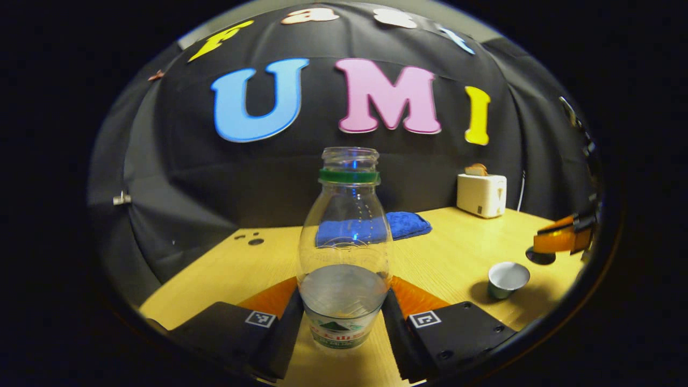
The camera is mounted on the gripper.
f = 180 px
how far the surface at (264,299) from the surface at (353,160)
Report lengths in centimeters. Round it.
Around 12 cm, point to point.
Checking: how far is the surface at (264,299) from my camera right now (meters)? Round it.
It's 0.09 m away.
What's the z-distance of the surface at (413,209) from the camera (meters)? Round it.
0.61 m, roughly.
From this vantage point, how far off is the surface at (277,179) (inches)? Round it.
The surface at (277,179) sits about 19 in away.
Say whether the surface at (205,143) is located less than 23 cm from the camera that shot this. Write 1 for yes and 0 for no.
0
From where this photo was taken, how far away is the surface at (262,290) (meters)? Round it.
The depth is 0.25 m.
